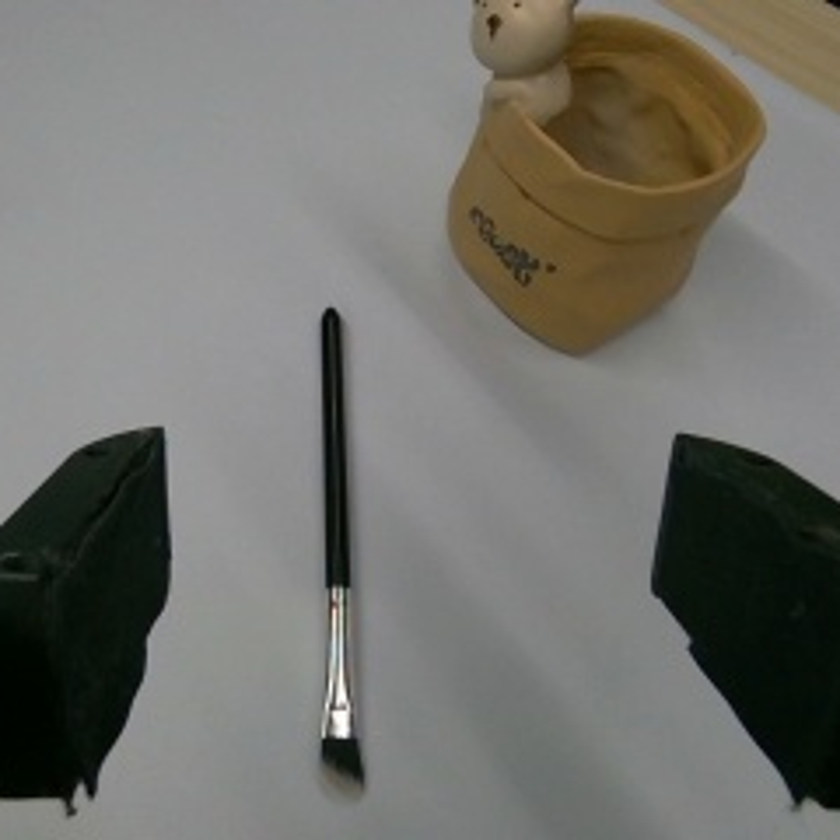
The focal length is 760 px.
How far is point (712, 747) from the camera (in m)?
0.201
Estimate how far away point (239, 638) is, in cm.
22.0
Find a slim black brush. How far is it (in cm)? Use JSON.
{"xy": [341, 736], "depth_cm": 20.5}
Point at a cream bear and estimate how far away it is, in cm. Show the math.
Location: (512, 57)
Opposite edges: (481, 61), (561, 61)
Apparent size = 561 - 481 = 80 px
Real size ≈ 2.2 cm
Depth = focal length × real size / apparent size = 760 × 2.2 / 80 = 20.9 cm
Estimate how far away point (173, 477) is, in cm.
24.7
